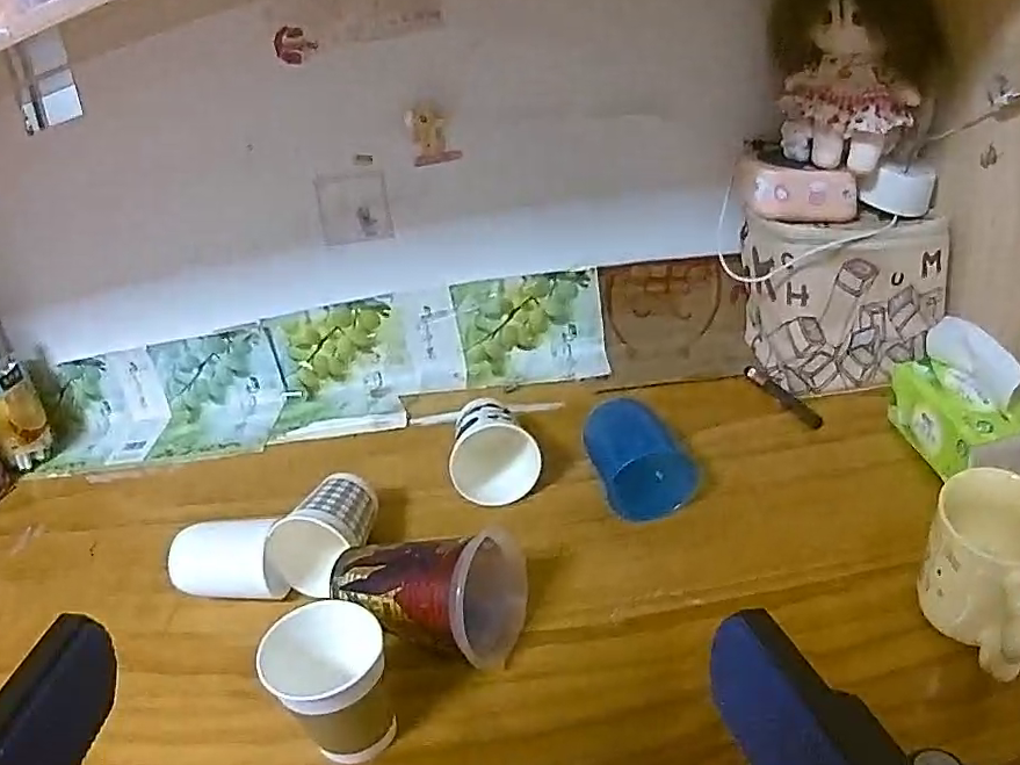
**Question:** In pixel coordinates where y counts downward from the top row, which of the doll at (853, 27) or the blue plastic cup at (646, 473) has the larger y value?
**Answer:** The blue plastic cup

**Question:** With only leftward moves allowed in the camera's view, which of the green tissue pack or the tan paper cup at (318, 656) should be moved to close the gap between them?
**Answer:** The green tissue pack

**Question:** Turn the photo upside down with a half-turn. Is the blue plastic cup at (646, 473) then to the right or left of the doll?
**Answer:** Right

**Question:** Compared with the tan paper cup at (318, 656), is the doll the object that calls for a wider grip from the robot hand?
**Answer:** Yes

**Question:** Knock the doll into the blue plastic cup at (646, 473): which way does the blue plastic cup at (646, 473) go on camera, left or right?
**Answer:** Left

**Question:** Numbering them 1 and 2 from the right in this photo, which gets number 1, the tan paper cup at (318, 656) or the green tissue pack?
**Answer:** The green tissue pack

